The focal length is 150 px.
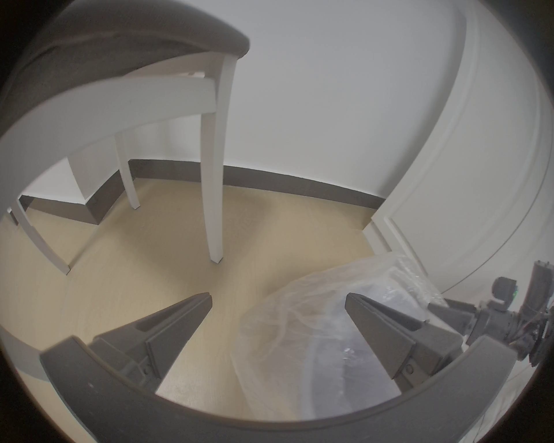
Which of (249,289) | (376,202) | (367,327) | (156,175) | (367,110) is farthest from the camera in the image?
(376,202)

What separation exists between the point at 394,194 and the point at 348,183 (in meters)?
0.25

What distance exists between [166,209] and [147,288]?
27.8cm

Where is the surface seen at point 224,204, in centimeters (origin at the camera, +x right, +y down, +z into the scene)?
(-19.7, -6.8, 54.4)

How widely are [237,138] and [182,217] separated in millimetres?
338

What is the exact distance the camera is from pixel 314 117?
0.46 metres

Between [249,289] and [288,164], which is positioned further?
[288,164]

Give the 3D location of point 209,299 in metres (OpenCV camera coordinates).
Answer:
(-0.047, 0.054, 0.091)

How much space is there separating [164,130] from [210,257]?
48.9 centimetres

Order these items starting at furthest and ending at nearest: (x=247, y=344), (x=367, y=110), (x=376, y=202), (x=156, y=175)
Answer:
(x=376, y=202), (x=156, y=175), (x=367, y=110), (x=247, y=344)

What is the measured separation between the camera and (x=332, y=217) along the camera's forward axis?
26.29 inches

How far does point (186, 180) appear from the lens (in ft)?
1.86

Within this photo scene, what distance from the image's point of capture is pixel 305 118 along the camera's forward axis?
462 mm

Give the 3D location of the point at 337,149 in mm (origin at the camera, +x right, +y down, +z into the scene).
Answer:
(255, -304, 558)

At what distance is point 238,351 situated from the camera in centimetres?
24.8

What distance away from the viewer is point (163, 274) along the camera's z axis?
31.0cm

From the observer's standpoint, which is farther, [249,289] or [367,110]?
[367,110]

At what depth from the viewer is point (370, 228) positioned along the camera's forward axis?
1.978 ft

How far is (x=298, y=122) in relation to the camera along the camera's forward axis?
1.541ft

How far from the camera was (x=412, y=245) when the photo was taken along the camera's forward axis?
39.4 centimetres

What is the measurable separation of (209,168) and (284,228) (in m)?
0.38

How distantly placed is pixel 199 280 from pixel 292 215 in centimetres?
40.8

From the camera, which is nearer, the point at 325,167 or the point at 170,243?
the point at 170,243
